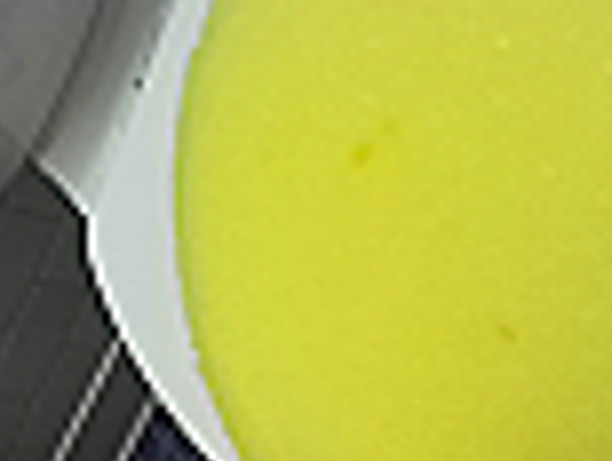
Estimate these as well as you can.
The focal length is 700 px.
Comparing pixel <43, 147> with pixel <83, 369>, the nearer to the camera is pixel <43, 147>.
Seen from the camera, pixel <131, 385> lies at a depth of 97.1 cm.
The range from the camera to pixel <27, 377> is 85.1 cm.
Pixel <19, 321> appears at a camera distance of 81.1 cm.
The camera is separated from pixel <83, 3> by 48.6 cm.
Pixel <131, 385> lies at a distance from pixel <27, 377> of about 16.0 cm.
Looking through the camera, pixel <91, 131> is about 49.2 cm away.
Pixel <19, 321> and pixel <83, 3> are 45.8 cm apart.
